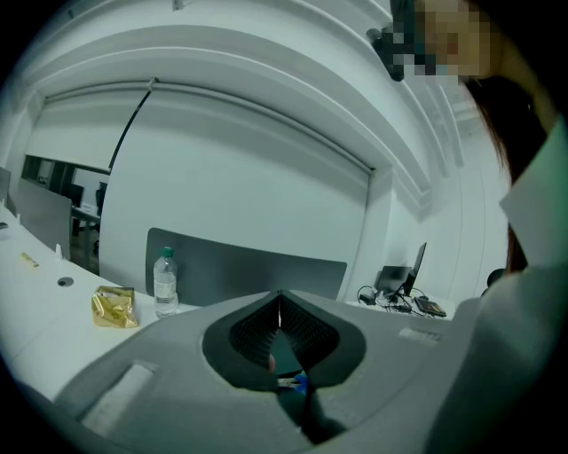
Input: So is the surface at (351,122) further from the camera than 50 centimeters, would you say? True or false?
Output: true
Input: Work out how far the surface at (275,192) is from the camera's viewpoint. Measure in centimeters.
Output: 74.0 centimeters
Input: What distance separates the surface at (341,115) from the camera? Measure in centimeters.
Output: 63.6 centimeters
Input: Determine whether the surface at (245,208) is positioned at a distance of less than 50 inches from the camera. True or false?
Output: true
